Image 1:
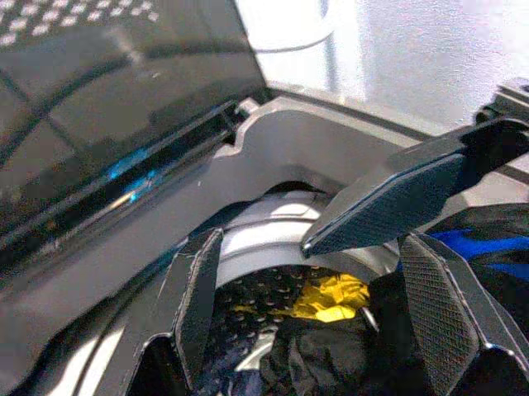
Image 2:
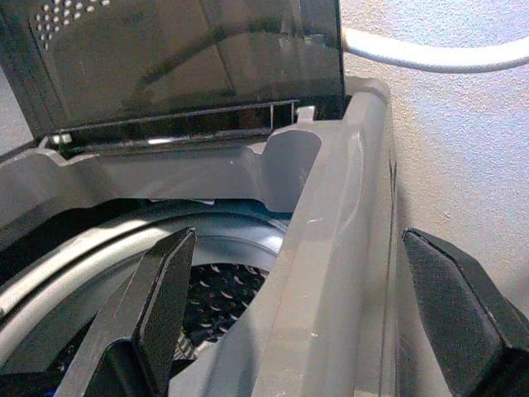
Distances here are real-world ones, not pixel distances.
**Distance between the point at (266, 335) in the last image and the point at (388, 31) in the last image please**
about 38.3cm

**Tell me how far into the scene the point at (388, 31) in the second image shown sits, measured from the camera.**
about 38.2cm

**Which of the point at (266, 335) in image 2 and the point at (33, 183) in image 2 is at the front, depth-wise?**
the point at (266, 335) in image 2

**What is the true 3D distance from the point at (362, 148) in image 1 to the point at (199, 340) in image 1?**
about 25.1cm

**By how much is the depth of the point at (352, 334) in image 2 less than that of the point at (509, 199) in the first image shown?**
8.1cm

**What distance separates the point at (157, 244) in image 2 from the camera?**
about 9.5cm

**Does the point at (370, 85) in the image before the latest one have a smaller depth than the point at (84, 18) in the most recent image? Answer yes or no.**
no

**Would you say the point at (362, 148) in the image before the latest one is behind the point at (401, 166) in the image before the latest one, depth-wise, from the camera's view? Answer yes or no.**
yes

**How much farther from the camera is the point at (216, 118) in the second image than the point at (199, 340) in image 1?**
25.4cm

